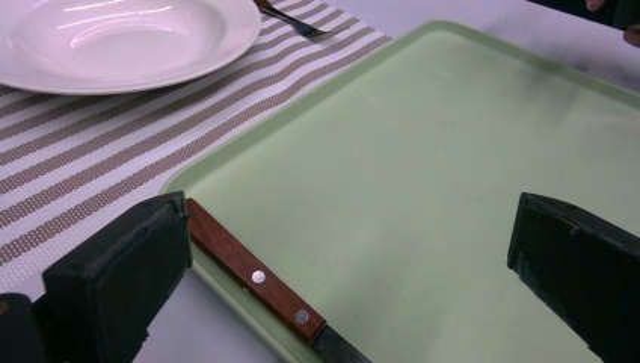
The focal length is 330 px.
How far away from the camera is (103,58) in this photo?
268 millimetres

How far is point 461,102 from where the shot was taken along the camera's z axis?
0.291 metres

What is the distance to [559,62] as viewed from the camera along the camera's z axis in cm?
34.1

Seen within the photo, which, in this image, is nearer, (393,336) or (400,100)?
(393,336)

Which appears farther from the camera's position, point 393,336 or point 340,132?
point 340,132

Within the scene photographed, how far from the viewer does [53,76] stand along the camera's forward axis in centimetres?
20.9

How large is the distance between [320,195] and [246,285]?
0.238 feet

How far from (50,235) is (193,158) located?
0.284 ft

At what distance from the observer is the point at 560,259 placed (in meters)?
0.074

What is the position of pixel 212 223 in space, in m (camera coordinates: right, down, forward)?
(-0.059, 0.022, 0.178)

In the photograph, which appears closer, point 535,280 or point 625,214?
point 535,280

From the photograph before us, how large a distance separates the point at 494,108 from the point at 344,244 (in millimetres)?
203

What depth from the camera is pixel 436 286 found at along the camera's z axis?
17.8 centimetres

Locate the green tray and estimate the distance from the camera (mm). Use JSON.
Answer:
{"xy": [421, 174], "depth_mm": 230}

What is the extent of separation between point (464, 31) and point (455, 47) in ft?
0.112

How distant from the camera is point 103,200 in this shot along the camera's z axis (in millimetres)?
189

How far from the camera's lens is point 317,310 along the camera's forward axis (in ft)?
0.533

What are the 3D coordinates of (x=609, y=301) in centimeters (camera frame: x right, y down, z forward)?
(5.8, 2.4, 6.5)
